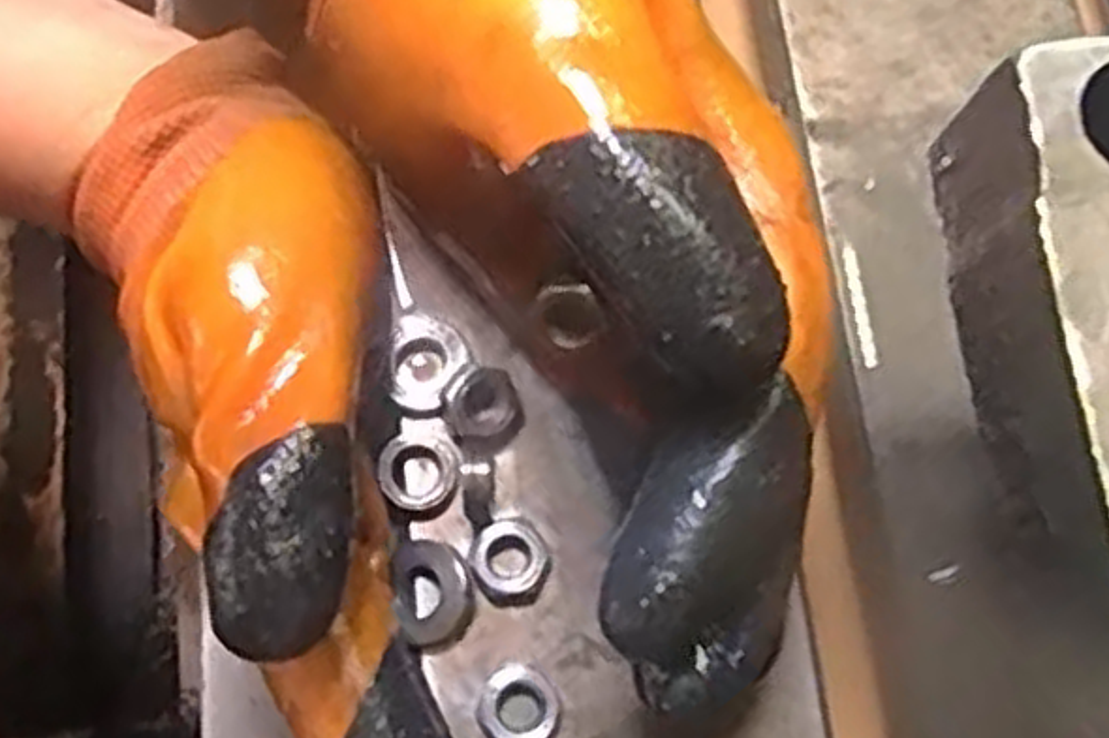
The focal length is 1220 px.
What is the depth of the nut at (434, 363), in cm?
28.6
